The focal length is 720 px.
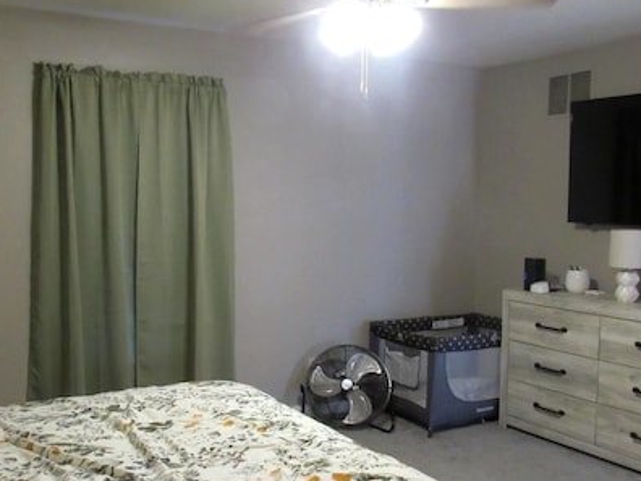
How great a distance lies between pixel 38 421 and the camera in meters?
2.26

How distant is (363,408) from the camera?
4.25 m

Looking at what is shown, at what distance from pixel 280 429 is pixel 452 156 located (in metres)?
3.36

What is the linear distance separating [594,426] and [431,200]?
6.32ft

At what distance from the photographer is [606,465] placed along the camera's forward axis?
12.2 feet

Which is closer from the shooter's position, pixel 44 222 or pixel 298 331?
pixel 44 222

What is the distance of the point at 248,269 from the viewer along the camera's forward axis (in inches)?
171

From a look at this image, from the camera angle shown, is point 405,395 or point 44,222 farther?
point 405,395

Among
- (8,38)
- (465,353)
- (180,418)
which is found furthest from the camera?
(465,353)

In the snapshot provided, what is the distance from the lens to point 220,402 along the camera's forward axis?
8.22 ft

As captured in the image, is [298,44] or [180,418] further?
[298,44]

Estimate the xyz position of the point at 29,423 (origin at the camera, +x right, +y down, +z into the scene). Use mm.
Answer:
(-932, 587, 2243)

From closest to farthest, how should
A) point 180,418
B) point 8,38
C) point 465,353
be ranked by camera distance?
1. point 180,418
2. point 8,38
3. point 465,353

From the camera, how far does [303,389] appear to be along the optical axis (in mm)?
4433

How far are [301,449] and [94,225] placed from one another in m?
2.23

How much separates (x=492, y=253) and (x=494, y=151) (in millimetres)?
720

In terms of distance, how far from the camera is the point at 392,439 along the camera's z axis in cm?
410

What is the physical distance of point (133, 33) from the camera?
13.0 feet

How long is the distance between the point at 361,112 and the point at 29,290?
7.65 feet

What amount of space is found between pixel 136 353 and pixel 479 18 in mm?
2531

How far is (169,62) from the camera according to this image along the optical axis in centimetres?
405

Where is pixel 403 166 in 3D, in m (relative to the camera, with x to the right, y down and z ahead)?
(0.57, -0.50, 4.94)

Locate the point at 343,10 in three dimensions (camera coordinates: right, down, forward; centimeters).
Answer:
(8, -80, 259)
